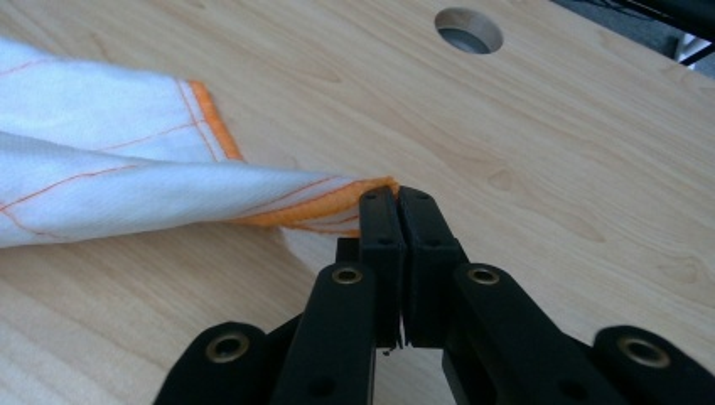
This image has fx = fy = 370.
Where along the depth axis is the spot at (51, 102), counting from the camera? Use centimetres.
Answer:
I'd estimate 16.5 cm.
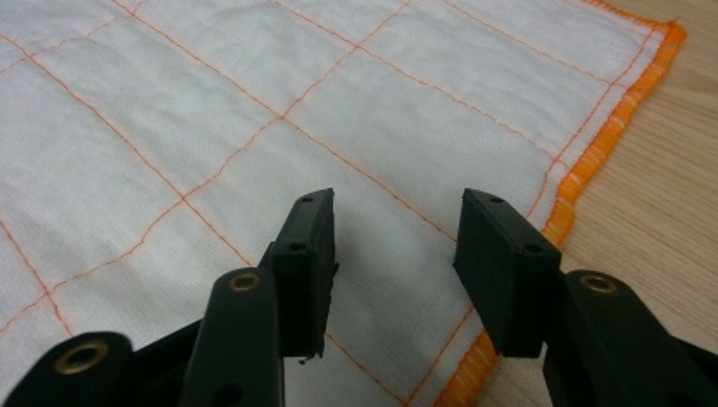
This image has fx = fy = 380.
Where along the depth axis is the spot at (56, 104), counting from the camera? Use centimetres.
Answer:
I'd estimate 14.5 cm.
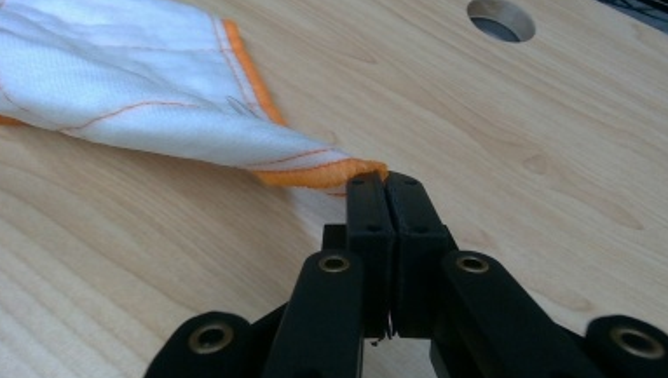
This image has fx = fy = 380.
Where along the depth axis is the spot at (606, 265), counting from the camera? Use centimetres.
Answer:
I'd estimate 17.1 cm.
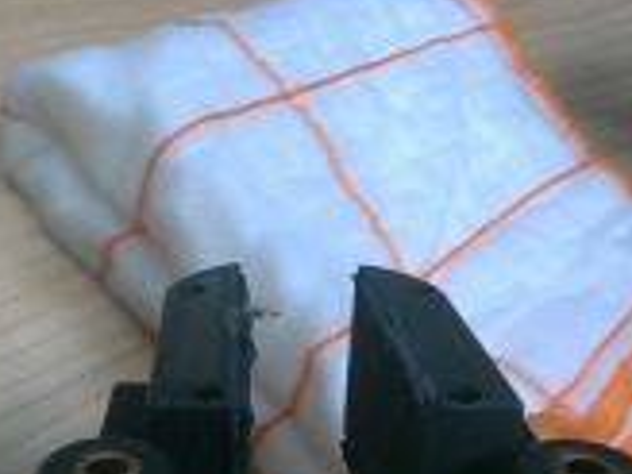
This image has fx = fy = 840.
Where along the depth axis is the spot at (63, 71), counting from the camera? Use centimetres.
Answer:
I'd estimate 15.0 cm.
